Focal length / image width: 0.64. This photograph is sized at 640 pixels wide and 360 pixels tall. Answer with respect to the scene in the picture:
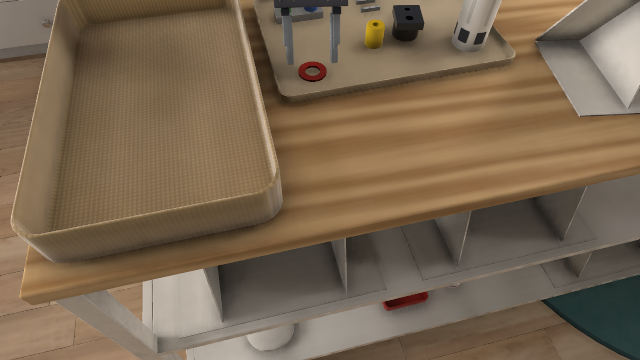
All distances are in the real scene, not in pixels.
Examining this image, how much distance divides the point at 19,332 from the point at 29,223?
1.01 metres

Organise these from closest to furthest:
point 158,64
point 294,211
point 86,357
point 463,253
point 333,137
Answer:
point 294,211 < point 333,137 < point 158,64 < point 463,253 < point 86,357

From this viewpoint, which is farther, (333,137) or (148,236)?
(333,137)

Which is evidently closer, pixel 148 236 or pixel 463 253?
pixel 148 236

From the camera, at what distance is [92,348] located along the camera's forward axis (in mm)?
1199

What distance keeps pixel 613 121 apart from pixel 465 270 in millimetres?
399

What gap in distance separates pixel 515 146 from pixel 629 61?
0.795 ft

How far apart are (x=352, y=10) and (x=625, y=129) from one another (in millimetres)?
510

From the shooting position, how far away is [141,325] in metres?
0.72

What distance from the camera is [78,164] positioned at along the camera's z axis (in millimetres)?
579

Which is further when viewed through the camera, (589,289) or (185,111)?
(589,289)

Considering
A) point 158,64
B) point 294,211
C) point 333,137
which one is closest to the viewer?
point 294,211

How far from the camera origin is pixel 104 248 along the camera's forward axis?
48.6 centimetres

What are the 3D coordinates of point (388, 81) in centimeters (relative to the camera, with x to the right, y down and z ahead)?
(11.2, -16.1, 67.6)

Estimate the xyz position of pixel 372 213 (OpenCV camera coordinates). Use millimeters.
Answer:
(69, 44, 543)

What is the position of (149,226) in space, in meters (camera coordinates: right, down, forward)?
(-0.195, 0.053, 0.473)

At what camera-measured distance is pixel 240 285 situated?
0.85 metres

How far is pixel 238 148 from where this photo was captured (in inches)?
23.58

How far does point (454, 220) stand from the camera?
855 mm

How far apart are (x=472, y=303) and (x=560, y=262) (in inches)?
12.80

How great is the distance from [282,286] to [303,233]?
0.37 metres

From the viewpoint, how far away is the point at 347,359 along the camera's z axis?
1189 mm

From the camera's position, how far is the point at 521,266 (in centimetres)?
89.7
